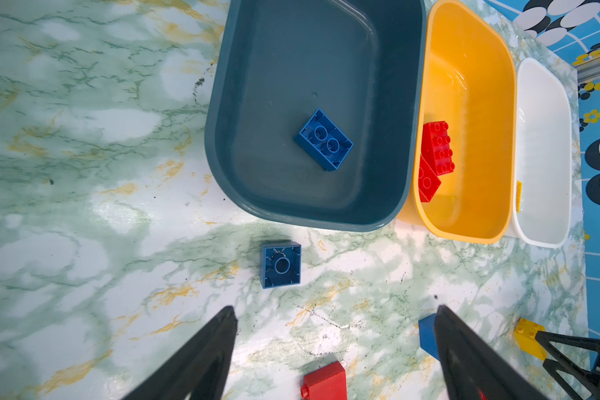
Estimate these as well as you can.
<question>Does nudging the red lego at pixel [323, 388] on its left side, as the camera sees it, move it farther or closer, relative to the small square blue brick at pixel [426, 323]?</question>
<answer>closer</answer>
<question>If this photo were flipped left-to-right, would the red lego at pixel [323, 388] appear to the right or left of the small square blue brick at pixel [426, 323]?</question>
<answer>right</answer>
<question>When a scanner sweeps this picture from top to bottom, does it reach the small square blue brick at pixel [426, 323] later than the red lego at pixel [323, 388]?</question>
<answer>no</answer>
